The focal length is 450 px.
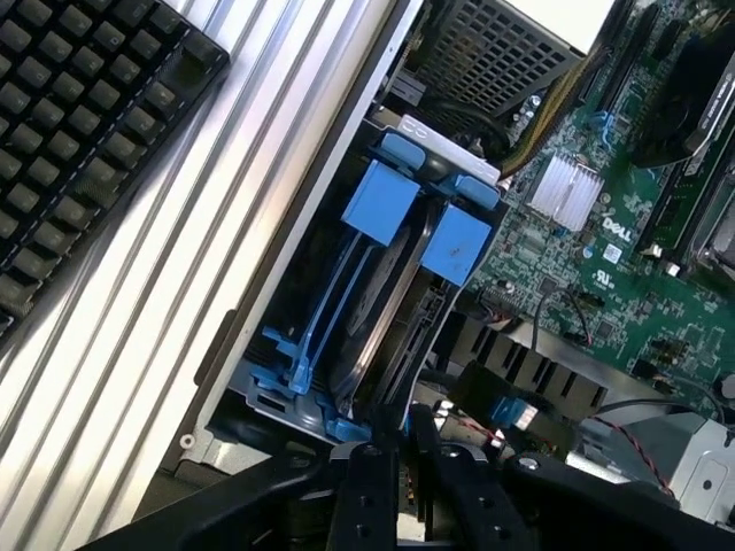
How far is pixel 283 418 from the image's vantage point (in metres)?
0.17

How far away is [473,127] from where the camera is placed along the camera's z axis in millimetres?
244

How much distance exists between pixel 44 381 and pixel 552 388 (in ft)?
1.09

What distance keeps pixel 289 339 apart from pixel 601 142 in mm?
274

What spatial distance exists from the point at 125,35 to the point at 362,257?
0.21 meters

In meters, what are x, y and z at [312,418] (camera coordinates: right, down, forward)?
(-0.022, 0.057, 0.186)

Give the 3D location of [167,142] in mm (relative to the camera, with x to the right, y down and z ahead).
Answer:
(-130, -90, 292)

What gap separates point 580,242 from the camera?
335 millimetres

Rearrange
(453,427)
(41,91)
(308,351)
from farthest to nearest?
(41,91), (453,427), (308,351)

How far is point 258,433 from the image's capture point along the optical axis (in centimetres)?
17.4

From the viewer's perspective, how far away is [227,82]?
31.2cm

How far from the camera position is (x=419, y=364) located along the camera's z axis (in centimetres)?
18.7

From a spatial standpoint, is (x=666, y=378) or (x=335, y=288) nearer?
(x=335, y=288)

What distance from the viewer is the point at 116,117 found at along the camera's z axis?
0.890ft

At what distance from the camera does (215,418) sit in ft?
0.55

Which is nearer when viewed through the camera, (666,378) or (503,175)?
(503,175)

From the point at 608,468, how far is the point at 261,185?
11.35 inches
